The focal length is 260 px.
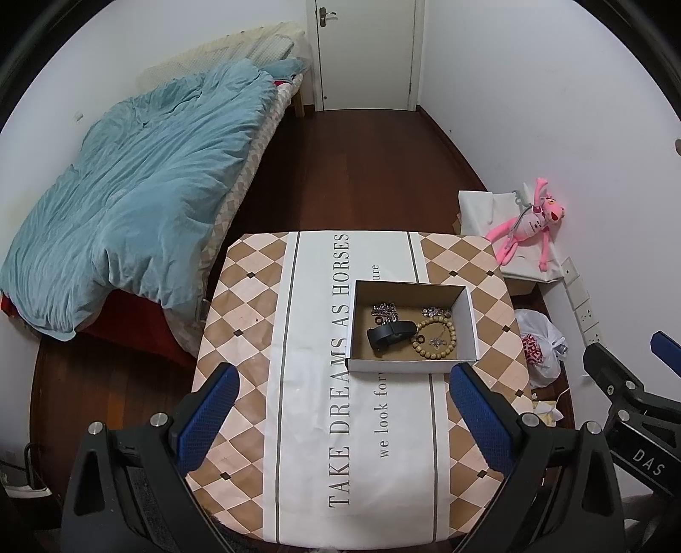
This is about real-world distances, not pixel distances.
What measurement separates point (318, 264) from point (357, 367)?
0.216 meters

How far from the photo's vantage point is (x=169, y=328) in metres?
0.487

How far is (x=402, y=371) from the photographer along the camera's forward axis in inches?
14.12

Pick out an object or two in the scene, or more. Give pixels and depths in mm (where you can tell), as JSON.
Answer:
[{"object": "wooden bead bracelet", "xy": [434, 338]}, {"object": "blue duvet", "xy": [141, 192], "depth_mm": 400}, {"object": "black band", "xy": [390, 331]}, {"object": "open white cardboard box", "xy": [466, 323], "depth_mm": 355}, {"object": "patterned cloth", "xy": [315, 409], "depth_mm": 350}, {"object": "pink plush toy", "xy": [528, 226], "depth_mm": 755}]

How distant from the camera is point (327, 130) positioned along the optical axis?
5.735ft

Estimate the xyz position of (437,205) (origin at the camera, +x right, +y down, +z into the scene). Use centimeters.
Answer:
(49.4, -43.5, 124.8)

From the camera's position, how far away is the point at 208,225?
20.10 inches

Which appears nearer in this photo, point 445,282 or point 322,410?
point 322,410

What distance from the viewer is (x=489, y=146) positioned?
1.052m

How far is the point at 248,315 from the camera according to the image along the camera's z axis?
1.417 ft

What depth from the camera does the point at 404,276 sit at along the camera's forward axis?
467 millimetres

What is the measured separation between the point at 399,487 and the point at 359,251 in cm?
41.6

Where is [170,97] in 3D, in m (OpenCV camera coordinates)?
(-1.135, -1.270, 1.088)

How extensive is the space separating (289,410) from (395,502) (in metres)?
0.209

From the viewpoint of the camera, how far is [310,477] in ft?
0.965

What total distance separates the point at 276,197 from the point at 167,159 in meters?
0.746

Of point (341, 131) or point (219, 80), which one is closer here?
point (219, 80)

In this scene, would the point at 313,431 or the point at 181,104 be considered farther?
the point at 181,104
